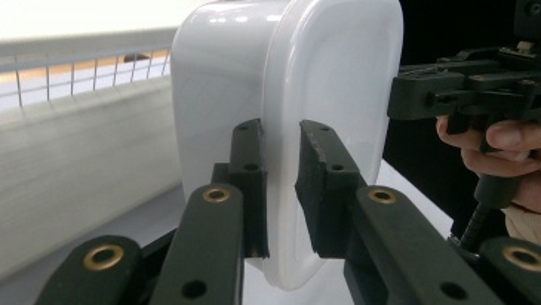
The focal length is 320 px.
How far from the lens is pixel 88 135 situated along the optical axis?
33.1 cm

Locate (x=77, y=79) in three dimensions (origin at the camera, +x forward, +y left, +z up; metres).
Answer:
(0.376, 0.231, 0.088)

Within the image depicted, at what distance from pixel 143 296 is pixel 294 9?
10.6 centimetres

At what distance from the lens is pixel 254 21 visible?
0.462ft

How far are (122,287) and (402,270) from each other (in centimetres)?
4.7

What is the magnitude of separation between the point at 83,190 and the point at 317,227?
0.904 feet

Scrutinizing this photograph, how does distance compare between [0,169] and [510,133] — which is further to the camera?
[0,169]

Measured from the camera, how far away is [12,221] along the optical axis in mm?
247

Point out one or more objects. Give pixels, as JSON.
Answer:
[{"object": "container", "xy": [331, 67]}]

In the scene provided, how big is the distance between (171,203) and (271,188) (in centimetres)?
23.4

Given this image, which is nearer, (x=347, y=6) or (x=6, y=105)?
(x=347, y=6)

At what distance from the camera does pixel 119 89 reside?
0.394m

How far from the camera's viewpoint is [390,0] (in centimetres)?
17.4

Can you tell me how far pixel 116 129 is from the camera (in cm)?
35.2

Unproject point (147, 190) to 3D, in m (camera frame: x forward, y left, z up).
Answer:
(0.322, 0.125, -0.038)

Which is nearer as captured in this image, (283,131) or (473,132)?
(283,131)

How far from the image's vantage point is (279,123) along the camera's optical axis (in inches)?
4.89

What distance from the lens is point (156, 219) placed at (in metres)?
0.320
